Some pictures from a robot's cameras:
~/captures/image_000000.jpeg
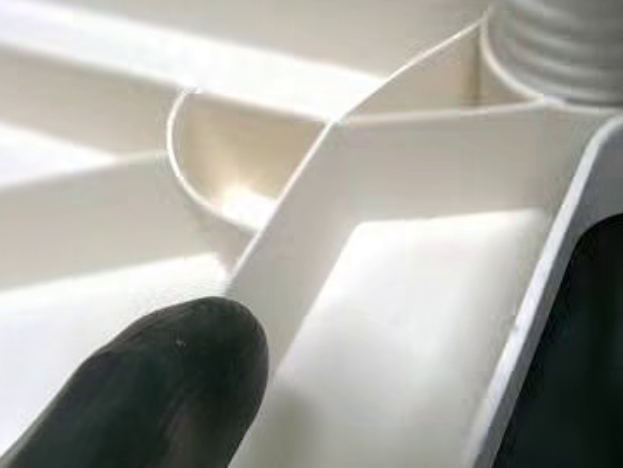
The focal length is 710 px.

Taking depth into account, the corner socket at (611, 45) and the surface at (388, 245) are 6.8 cm apart.
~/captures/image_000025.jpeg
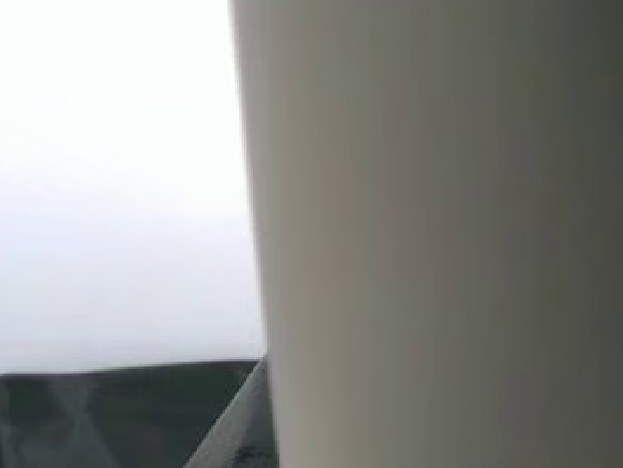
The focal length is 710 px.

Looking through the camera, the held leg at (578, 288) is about 4.7 cm away.
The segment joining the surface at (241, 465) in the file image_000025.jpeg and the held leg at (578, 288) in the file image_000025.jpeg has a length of 3.8 cm.
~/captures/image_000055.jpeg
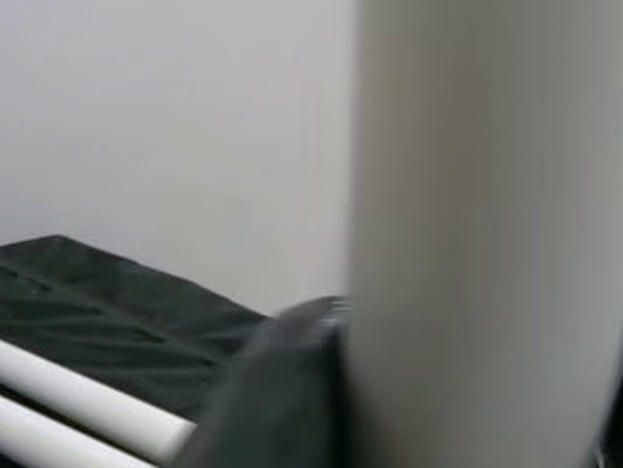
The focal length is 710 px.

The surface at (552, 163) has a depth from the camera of 5.8 cm.
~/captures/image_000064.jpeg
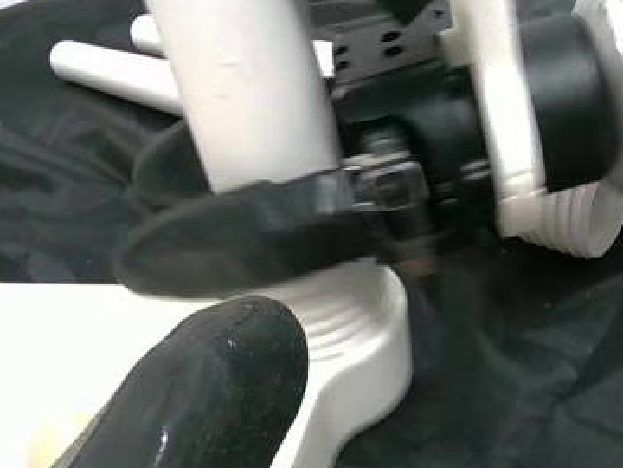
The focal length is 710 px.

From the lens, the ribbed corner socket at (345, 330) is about 22.1 cm away.
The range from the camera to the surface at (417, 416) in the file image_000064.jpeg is 25.2 cm.
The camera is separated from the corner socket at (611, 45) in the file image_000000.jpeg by 13.8 cm.
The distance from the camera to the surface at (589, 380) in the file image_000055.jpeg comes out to 6.6 cm.
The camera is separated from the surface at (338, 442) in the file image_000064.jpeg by 23.8 cm.
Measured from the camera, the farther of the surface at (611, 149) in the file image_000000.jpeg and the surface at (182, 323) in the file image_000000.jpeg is the surface at (611, 149) in the file image_000000.jpeg.
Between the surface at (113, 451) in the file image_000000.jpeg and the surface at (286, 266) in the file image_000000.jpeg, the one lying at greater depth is the surface at (286, 266) in the file image_000000.jpeg.
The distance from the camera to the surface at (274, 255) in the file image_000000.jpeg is 15.6 cm.
